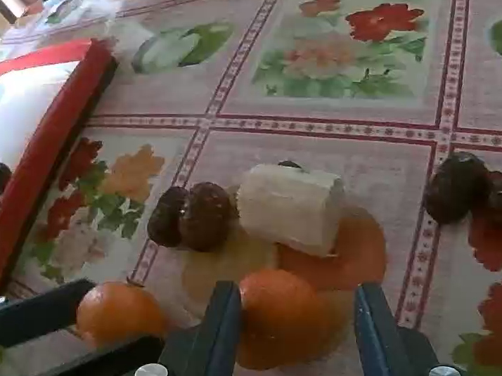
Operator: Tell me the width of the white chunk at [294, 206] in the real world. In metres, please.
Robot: 0.027 m.
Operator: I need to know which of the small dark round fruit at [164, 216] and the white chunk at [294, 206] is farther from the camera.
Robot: The small dark round fruit.
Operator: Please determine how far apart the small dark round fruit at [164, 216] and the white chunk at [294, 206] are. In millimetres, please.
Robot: 66 mm.
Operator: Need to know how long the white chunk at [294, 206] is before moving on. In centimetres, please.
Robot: 3.9 cm.
